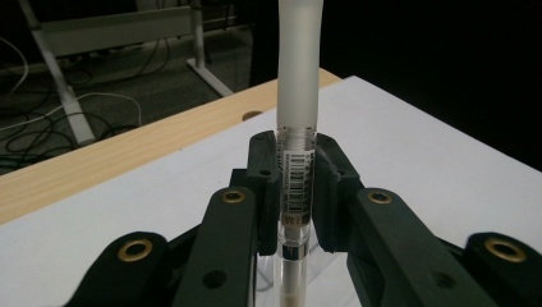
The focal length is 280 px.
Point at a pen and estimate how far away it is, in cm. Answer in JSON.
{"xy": [294, 131], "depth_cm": 9.4}
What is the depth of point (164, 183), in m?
0.334
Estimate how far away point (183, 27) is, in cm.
169.3
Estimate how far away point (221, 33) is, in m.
2.322
